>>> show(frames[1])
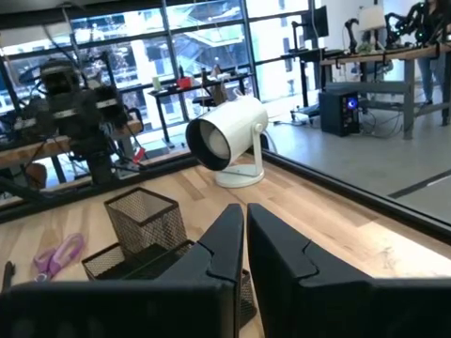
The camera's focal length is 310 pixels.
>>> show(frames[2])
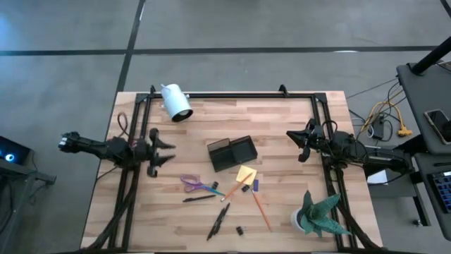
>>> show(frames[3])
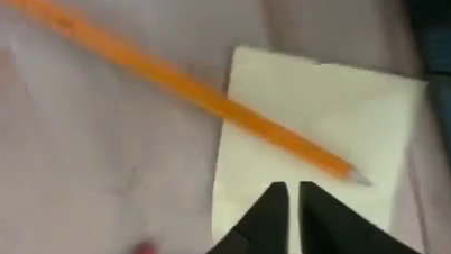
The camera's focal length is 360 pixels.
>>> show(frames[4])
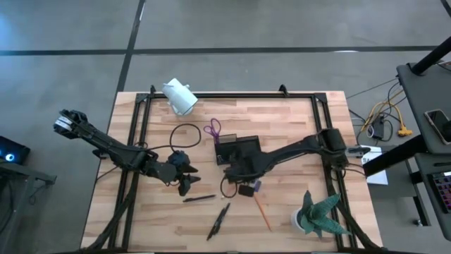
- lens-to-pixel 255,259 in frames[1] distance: 9.0 centimeters
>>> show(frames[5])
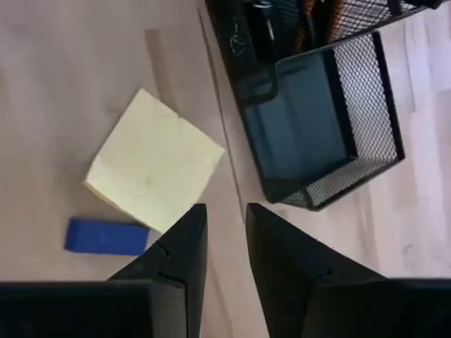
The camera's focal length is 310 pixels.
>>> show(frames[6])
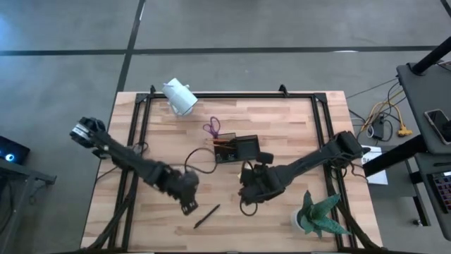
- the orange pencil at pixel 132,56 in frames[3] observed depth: 13.2 centimeters
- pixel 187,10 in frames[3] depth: 13.3 centimeters
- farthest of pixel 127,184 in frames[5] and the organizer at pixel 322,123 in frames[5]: The organizer at pixel 322,123 in frames[5]
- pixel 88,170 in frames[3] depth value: 14.3 centimeters
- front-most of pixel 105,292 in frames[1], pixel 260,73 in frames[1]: Pixel 105,292 in frames[1]
